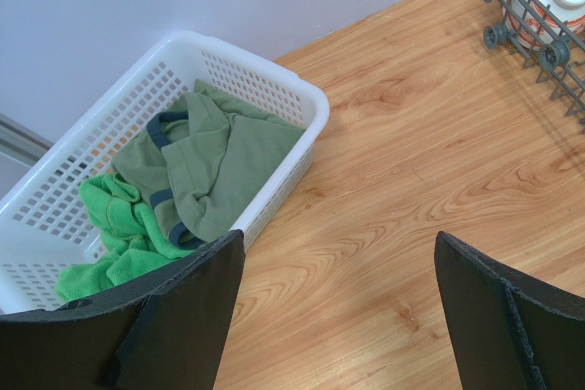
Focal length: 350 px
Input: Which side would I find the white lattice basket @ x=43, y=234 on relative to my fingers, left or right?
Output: left
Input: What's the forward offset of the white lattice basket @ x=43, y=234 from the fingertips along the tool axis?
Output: 14.8 centimetres
